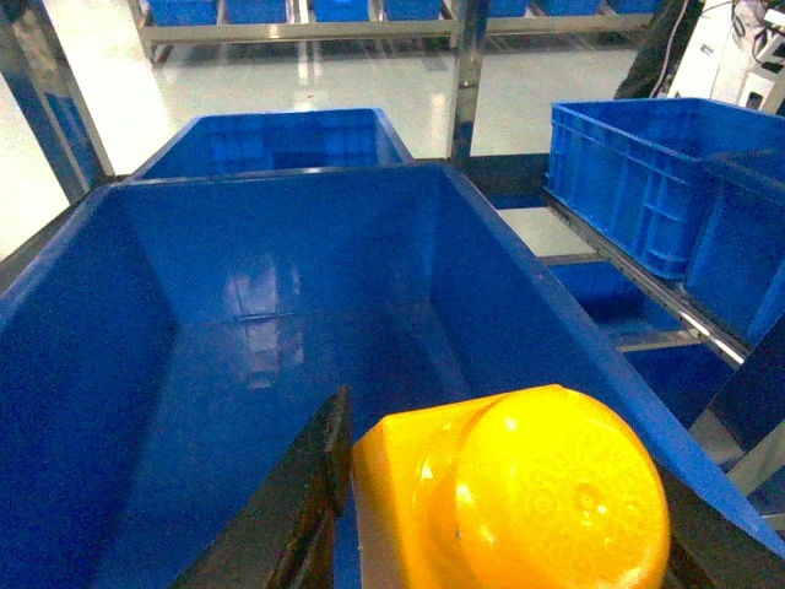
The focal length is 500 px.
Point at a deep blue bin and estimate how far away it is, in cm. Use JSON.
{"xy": [222, 144], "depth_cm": 90.8}
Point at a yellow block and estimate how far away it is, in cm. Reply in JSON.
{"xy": [519, 490], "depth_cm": 6.0}
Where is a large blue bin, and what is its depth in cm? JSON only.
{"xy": [189, 318], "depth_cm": 57.1}
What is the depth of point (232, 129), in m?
0.899
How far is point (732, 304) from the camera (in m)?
0.570
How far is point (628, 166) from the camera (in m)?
0.713
